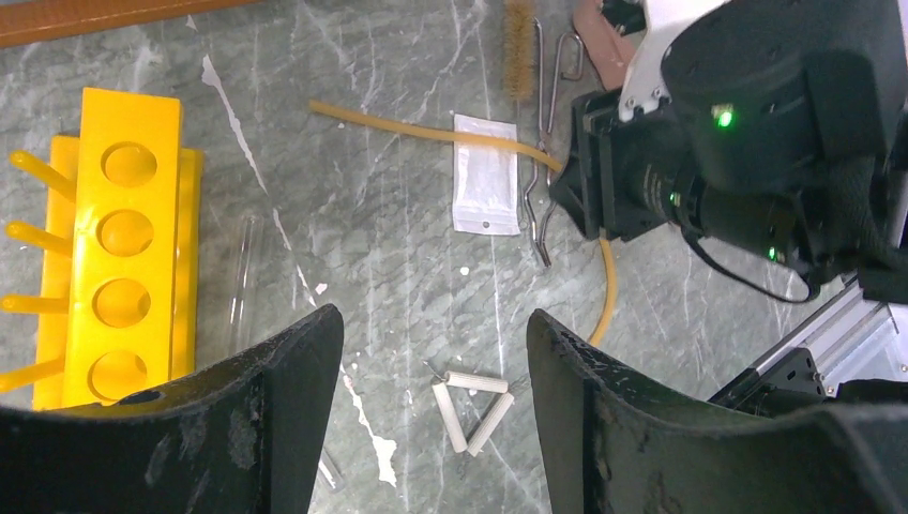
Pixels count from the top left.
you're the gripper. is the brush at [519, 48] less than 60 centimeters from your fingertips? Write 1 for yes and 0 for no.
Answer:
1
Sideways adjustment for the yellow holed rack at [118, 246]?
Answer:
Left by 14.8 centimeters.
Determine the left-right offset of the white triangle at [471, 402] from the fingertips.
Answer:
Right by 2.0 centimeters.
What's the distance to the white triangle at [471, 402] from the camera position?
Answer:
36.2 centimeters.
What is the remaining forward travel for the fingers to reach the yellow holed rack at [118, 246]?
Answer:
5.5 centimeters.
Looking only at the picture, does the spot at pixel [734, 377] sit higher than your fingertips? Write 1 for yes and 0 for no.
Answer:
0.
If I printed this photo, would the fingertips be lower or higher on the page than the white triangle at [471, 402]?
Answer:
Higher.
